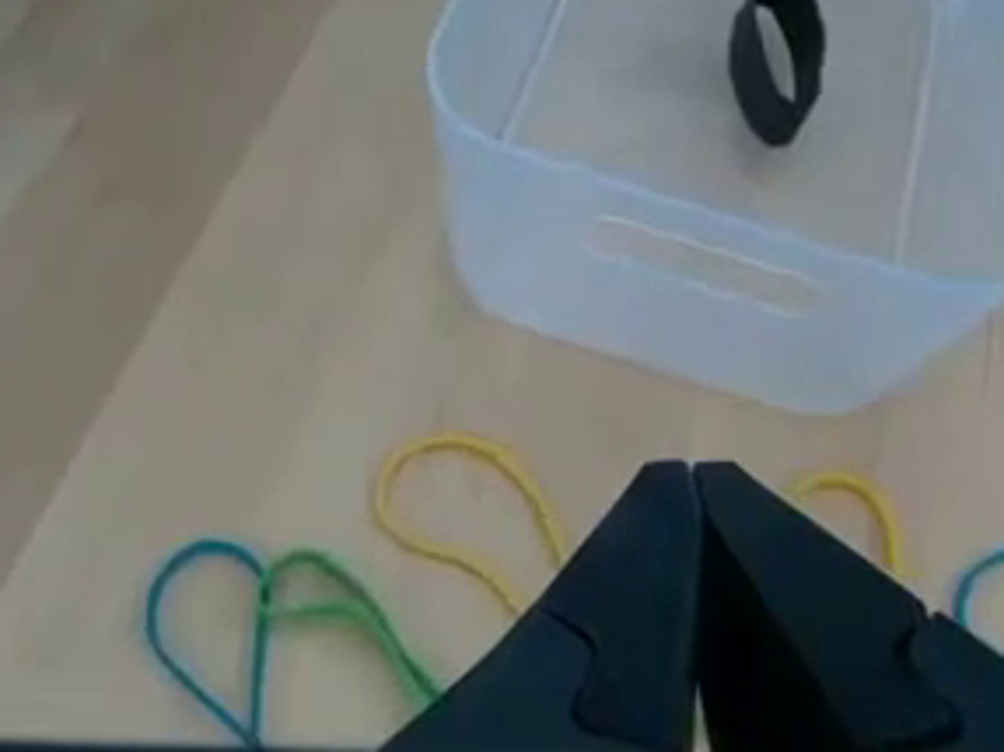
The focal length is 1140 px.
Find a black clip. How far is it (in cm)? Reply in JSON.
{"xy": [774, 113], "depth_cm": 33.2}
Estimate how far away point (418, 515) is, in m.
0.28
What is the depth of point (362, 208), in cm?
31.7
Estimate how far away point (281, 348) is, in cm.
29.4
